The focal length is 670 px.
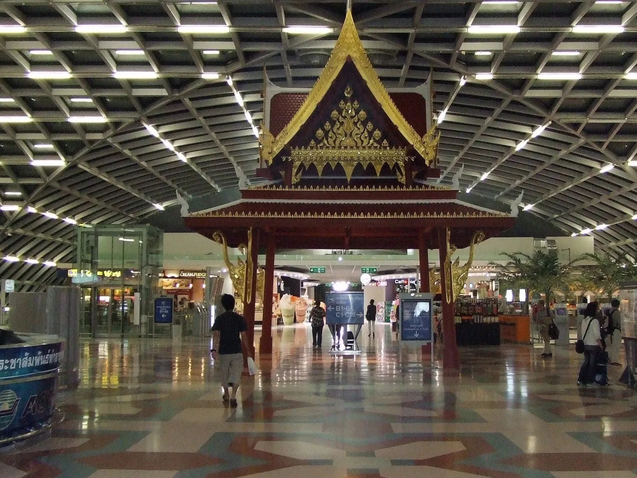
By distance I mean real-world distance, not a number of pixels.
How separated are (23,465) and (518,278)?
3600 cm

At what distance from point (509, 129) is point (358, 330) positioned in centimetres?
2505

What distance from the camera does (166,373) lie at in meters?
16.1

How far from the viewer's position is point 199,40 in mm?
30278

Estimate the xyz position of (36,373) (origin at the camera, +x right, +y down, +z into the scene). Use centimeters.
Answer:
(-354, 169, 850)

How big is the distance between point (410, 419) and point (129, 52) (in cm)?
2610

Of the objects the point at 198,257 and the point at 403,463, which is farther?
the point at 198,257

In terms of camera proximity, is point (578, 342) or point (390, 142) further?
point (390, 142)

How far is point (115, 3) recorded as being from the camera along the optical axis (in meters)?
25.6

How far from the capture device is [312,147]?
1984cm

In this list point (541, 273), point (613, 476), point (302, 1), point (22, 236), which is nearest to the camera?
point (613, 476)

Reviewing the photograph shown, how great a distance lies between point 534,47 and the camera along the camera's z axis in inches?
1177

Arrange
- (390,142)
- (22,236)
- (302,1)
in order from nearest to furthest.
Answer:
(390,142), (302,1), (22,236)

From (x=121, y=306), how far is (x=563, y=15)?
85.4ft

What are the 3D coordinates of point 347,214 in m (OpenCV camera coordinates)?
(0.78, -0.65, 17.91)

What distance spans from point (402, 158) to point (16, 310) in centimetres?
1102

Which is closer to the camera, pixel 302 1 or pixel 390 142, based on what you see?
pixel 390 142

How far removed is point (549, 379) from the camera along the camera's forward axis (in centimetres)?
1479

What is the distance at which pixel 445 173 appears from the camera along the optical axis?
56.9 m

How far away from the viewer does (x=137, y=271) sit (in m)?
37.4

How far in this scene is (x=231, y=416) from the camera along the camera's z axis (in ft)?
32.2

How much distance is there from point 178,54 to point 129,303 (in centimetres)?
1359

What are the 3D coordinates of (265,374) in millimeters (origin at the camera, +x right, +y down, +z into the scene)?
(-1197, 3046, 15116)
